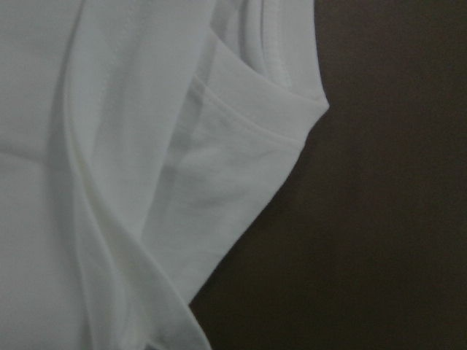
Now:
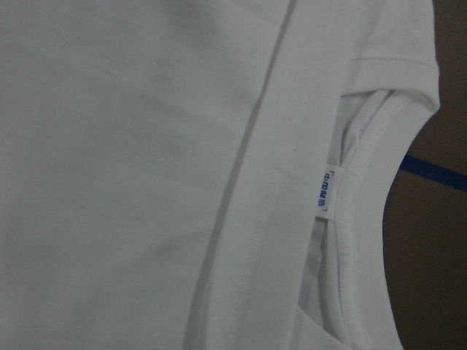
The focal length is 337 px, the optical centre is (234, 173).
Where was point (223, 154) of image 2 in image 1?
out of view
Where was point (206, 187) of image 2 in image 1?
out of view
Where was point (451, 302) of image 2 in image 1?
[379, 64]
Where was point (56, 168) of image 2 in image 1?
out of view
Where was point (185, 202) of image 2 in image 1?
out of view
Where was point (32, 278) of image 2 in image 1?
out of view
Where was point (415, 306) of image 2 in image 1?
[341, 60]
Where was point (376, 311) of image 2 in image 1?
[297, 53]
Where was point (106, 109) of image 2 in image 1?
out of view
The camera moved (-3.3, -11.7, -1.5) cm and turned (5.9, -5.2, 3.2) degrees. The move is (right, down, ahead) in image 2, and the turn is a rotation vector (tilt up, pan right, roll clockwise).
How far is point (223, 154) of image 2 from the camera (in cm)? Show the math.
In image 1: out of view, so can't triangulate
Depth ~ 17.4 cm
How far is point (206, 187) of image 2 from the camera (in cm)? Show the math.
In image 1: out of view, so can't triangulate
Depth ~ 17.0 cm
